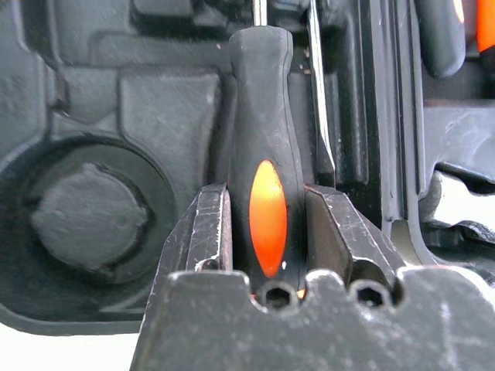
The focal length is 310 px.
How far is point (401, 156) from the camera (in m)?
0.108
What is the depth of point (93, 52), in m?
0.099
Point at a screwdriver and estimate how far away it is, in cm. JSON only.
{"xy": [265, 173], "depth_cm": 8.5}
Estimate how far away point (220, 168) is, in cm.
9.0
